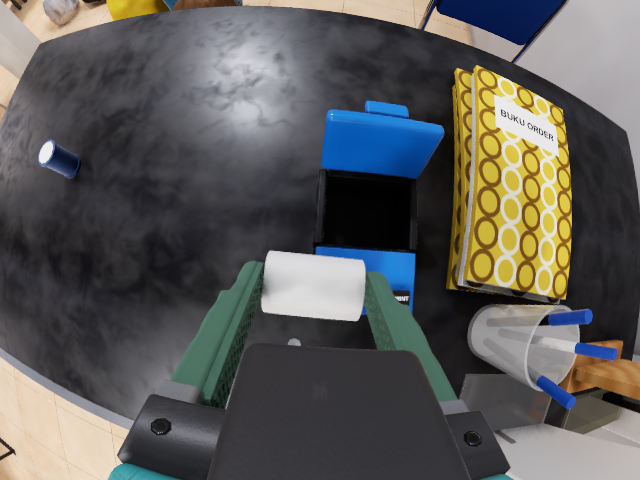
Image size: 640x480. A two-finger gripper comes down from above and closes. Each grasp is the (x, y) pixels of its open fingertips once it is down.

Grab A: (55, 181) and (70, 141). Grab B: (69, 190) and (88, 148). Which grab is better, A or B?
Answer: A

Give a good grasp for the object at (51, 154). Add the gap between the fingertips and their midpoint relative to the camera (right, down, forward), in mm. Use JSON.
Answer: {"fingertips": [[53, 180], [71, 141]], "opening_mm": 52, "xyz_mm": [-307, -94, 246]}

